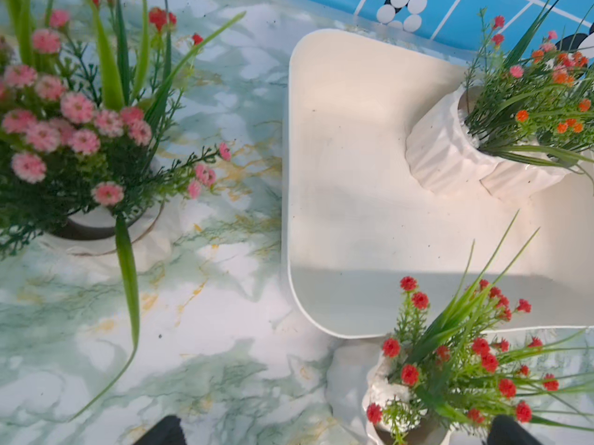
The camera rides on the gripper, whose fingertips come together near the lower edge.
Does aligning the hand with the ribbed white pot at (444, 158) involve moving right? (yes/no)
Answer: Yes
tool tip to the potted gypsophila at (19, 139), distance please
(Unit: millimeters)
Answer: Roughly 155 millimeters
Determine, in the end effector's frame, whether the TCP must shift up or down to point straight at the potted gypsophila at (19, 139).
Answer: Up
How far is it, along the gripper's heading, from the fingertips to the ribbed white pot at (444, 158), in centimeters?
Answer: Roughly 27 centimeters
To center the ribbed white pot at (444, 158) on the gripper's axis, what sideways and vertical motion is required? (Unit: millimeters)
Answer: Right: 119 millimeters / up: 24 millimeters
